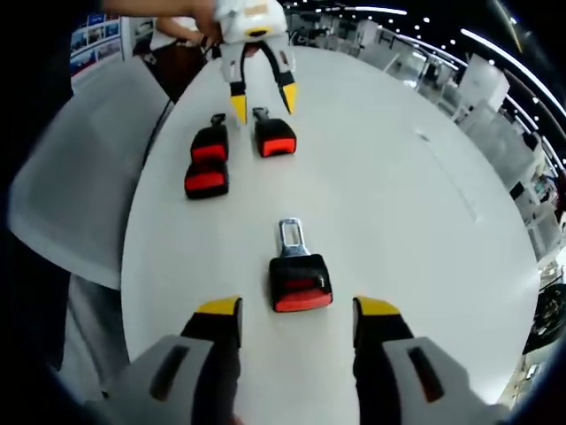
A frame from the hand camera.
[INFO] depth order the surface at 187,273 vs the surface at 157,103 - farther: The surface at 157,103
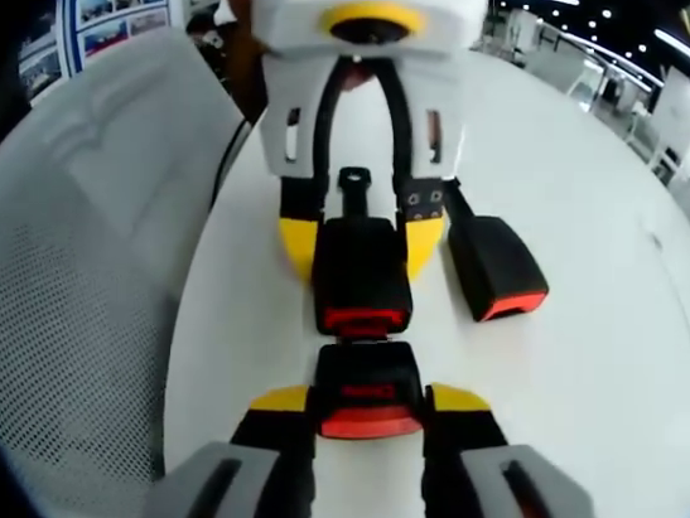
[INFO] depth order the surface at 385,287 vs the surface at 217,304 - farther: The surface at 217,304
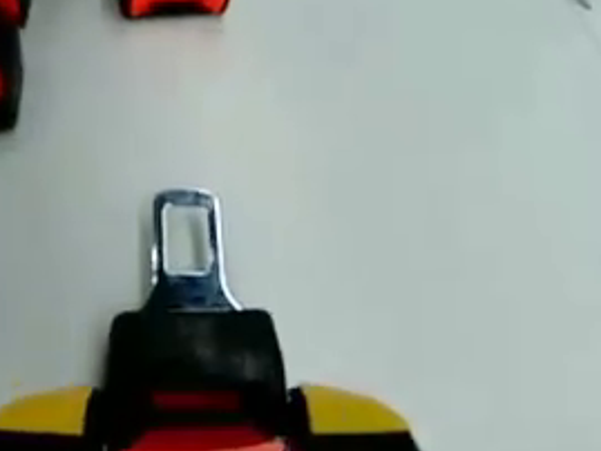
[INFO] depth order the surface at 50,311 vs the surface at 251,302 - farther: The surface at 251,302
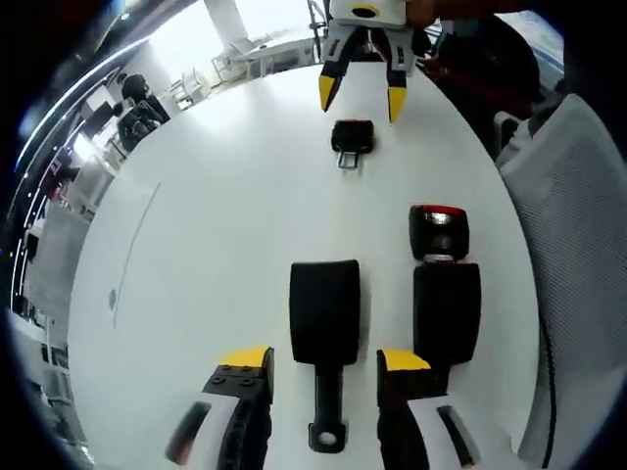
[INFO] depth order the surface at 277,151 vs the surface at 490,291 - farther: The surface at 277,151
